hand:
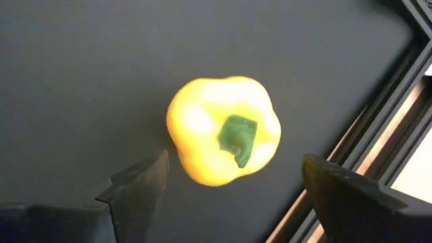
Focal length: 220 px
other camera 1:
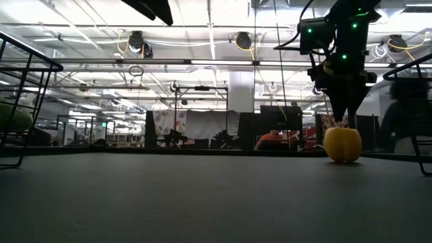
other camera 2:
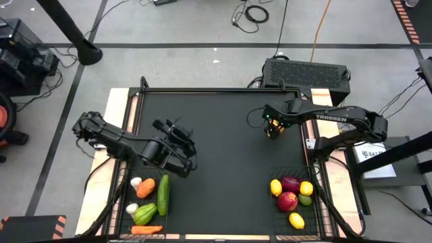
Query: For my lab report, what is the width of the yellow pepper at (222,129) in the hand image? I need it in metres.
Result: 0.067
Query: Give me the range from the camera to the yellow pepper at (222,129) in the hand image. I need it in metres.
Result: 0.134
